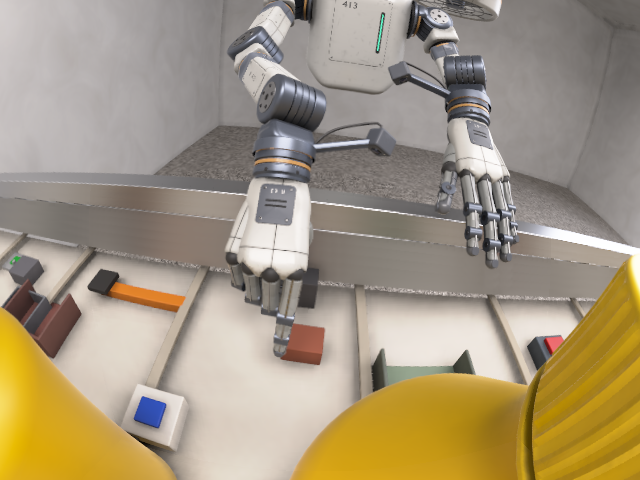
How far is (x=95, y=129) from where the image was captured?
5.250 feet

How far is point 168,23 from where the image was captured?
6.820 ft

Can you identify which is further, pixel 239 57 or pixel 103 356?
pixel 239 57

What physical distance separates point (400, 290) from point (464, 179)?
4.793 ft

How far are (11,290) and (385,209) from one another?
2.190 feet

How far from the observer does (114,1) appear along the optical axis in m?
1.273

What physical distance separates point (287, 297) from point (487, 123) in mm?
324

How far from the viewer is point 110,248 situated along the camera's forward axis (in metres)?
0.421

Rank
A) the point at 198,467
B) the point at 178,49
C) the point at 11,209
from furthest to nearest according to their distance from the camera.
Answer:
the point at 178,49
the point at 11,209
the point at 198,467

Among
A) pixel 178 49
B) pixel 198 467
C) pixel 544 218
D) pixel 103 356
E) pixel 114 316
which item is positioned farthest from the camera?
pixel 544 218

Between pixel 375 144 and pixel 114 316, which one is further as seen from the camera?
pixel 114 316

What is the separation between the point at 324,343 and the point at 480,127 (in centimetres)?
34.2

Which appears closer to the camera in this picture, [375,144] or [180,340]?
[375,144]

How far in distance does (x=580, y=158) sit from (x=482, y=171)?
6.329m

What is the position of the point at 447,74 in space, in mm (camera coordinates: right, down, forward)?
(175, -227, 334)

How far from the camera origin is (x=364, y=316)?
0.395 meters

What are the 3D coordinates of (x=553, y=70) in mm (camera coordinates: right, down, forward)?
(3881, -2817, 3222)

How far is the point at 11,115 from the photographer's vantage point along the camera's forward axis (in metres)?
0.829

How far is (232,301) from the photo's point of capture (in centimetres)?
41.2

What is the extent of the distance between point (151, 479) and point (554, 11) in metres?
6.029

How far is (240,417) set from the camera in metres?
0.274

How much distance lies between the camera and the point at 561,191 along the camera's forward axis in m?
4.092

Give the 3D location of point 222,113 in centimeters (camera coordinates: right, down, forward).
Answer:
(-151.1, -196.0, 411.0)
